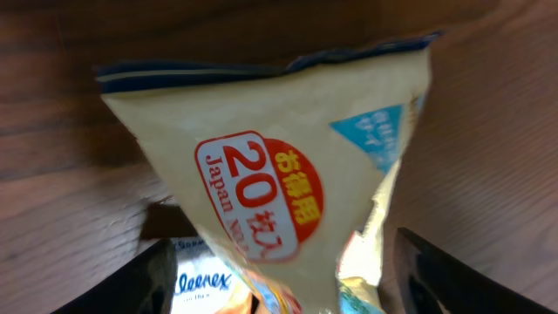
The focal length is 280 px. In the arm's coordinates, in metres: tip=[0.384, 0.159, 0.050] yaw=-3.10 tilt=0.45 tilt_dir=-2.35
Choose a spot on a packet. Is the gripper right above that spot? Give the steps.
Packet: at (272, 142)
Spot straight below the gripper: (275, 259)
Gap right in the image ≈ -0.002 m
Gap up in the image ≈ 0.040 m
Image right, in the arm's axes = (cos(yaw), sin(yaw)) = (cos(-3.10), sin(-3.10)) = (-0.999, -0.042)
Image up, in the arm's axes = (-sin(yaw), cos(yaw)) = (0.042, -0.999)
Move = gap right * image right + gap up * image up = -0.002 * (-0.999, -0.042) + 0.040 * (0.042, -0.999) = (0.004, -0.040) m
Target = tip + move = (0.384, 0.159) + (0.004, -0.040) = (0.388, 0.119) m
Distance to move = sqrt(0.004^2 + (-0.040)^2) = 0.040 m
Lined up (within 0.02 m)? 0.040 >= 0.02, so no
